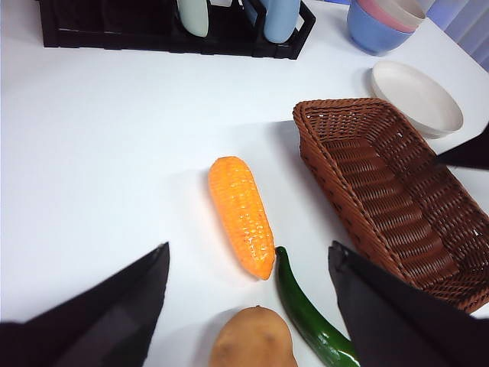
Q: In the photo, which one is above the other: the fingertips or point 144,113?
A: Point 144,113 appears above the fingertips in the photo.
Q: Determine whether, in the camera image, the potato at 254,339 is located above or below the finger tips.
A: In the camera image, the potato at 254,339 is below the finger tips.
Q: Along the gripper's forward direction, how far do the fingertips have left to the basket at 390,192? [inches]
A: Around 12.6 inches to go.
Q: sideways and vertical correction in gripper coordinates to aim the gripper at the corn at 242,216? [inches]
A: The sideways and vertical offset from the gripper's axis to the corn at 242,216 is 0.3 inches left and 3.0 inches down.
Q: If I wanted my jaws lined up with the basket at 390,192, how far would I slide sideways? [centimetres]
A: I'd say 18.7 centimetres right.
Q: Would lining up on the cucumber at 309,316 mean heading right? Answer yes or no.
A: Yes.
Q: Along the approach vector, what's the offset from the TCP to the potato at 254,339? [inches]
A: Around 3.3 inches forward.
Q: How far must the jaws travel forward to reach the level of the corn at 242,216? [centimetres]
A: Around 19.0 centimetres forward.
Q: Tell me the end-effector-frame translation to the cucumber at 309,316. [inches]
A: Go 2.1 inches right, 6.0 inches down and 5.5 inches forward.
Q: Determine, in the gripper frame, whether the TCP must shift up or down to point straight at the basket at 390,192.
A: For pointing at the basket at 390,192, the required vertical shift in the end effector's frame is down.
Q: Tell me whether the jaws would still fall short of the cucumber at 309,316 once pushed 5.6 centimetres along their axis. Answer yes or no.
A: Yes.
